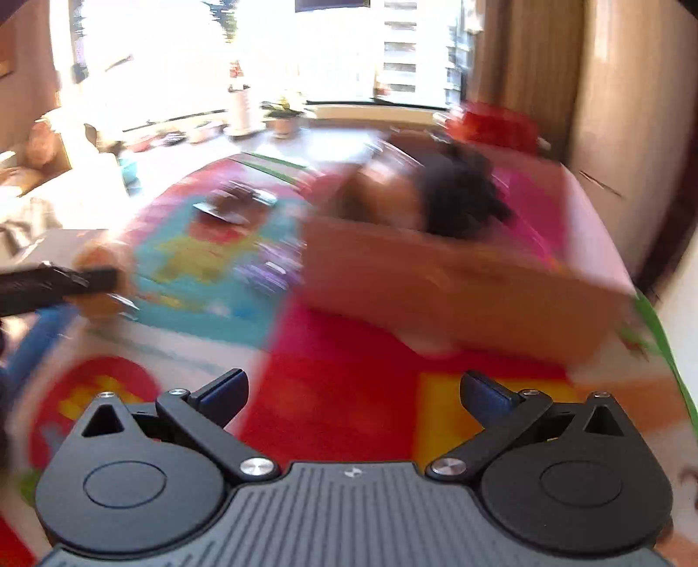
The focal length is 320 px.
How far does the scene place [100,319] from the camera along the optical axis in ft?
0.681

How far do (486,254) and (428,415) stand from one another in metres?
0.088

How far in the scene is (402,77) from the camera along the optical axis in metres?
2.279

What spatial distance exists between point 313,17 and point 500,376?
301.4cm

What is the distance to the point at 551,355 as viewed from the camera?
173mm

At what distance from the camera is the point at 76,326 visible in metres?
0.201

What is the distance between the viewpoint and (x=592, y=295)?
13.9 centimetres

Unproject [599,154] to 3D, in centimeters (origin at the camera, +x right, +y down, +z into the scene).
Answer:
(61.6, -35.5, 59.0)

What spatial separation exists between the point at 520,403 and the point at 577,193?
9.21 inches

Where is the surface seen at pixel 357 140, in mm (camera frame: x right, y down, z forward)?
(23, -1135, 2199)

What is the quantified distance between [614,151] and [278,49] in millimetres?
2781

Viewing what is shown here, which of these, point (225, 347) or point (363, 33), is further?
point (363, 33)

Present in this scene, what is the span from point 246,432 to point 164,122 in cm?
378.9

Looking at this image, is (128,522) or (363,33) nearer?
(128,522)

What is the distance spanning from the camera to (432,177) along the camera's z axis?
216mm

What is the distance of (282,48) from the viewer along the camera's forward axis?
86.54 inches

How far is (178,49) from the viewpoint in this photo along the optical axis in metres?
2.179

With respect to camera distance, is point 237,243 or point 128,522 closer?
point 128,522

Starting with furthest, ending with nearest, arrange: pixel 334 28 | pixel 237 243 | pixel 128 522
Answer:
pixel 334 28 → pixel 237 243 → pixel 128 522

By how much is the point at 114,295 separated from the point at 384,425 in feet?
0.686

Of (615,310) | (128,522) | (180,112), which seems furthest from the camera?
(180,112)

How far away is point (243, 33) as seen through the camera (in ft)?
6.332

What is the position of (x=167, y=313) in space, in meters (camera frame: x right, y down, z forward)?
(-0.139, 0.014, 0.214)
